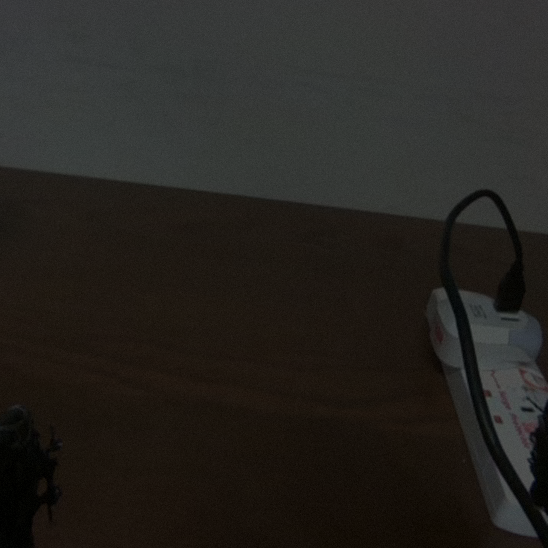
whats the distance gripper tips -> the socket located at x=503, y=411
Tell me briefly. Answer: Right now, the socket located at x=503, y=411 is 0.243 m from the gripper tips.
